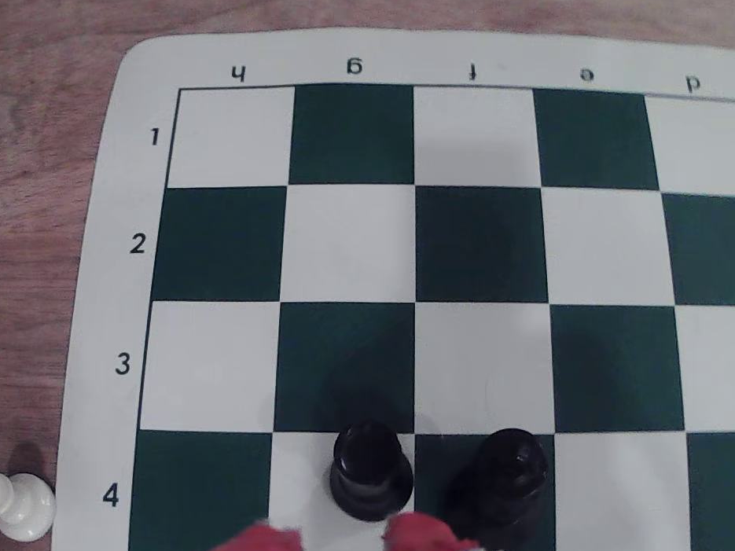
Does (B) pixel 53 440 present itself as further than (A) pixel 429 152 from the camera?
No

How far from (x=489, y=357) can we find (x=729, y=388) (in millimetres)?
69

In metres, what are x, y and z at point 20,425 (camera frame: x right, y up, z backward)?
(-0.096, -0.041, -0.255)

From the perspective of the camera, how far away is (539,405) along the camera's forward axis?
0.821 feet

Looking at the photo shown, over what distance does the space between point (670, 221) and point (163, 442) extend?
15.7 centimetres

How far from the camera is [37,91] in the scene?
0.994 ft

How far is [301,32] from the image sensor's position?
30.5 cm

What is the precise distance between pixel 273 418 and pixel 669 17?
0.620 ft

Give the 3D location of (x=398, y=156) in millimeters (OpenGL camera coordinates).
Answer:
(9, 35, -284)

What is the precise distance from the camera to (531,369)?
25.4 centimetres

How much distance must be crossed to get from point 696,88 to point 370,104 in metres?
0.11

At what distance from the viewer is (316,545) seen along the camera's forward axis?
0.24 m

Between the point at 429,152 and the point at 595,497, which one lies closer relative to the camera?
the point at 595,497

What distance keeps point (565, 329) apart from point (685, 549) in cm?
6.9

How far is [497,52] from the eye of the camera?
0.982ft

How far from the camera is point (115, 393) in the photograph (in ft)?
0.84

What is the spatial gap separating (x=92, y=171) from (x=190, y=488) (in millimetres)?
105

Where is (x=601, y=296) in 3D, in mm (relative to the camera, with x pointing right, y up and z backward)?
(65, -5, -262)

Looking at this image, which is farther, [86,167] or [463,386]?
[86,167]

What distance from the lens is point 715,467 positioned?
0.789 ft

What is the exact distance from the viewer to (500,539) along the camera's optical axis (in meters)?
0.23
